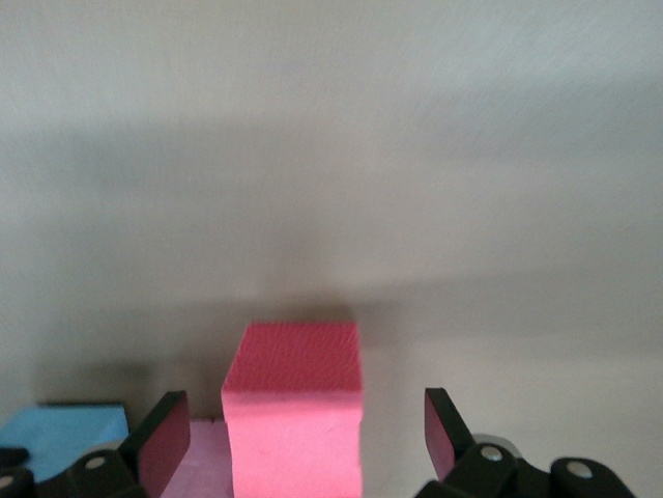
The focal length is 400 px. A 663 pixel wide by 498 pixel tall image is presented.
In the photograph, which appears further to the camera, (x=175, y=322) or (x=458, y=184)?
(x=175, y=322)

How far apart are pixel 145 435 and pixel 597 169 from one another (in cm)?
22.2

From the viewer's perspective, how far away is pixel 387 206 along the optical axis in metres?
0.202

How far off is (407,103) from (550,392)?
0.188 metres

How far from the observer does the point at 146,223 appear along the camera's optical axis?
0.205 m

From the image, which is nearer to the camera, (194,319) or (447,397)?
(447,397)

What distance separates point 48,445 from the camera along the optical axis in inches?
8.07

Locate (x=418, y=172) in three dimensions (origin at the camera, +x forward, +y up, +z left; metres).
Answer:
(0.197, 0.038, -0.041)

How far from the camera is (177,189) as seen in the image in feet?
0.654

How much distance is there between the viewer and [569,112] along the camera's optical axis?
18.7 centimetres

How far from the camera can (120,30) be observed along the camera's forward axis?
6.97 inches

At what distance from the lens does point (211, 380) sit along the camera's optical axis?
0.235 metres

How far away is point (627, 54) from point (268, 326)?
21.5 cm

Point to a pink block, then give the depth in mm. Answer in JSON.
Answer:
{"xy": [293, 410], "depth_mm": 157}

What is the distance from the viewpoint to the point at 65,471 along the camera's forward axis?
0.100 metres

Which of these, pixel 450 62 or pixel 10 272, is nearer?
pixel 450 62

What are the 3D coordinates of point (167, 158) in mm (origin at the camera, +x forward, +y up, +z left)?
(195, 45, 81)

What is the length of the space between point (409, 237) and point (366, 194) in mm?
32
